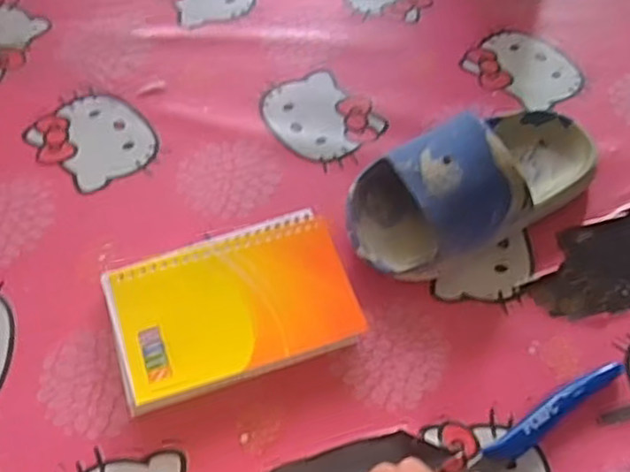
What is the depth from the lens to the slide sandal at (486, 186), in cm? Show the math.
Edge pixels: (352, 247), (577, 124)
Real size across the view ≈ 15.9 cm
Apparent size = √((577 - 352)² + (247 - 124)²) = 256 px
Focal length ≈ 660 px
Depth = focal length · real size / apparent size = 660 · 15.9 / 256 = 41.0 cm
